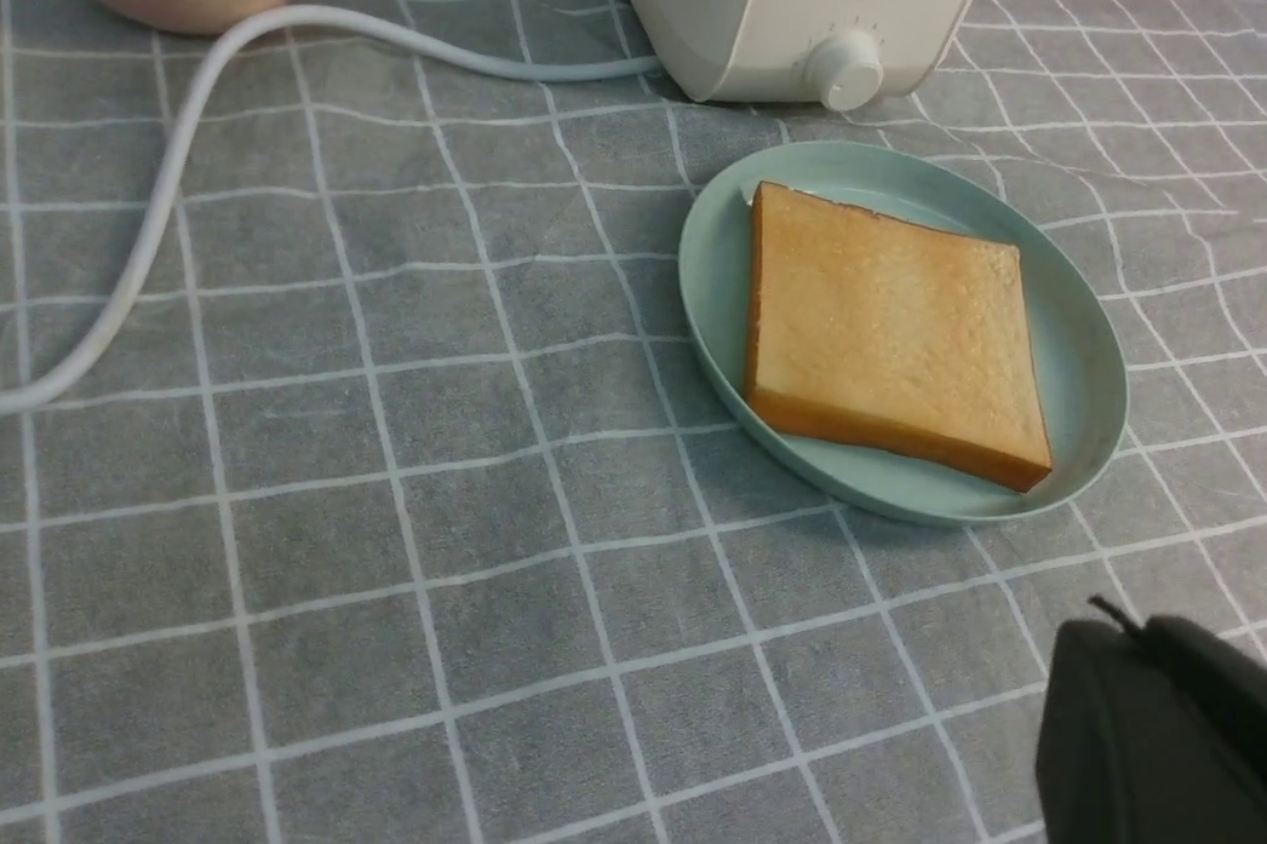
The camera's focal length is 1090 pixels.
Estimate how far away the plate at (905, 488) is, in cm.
40.4
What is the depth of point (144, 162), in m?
0.36
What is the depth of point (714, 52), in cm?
44.4
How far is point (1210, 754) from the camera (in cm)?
9.1
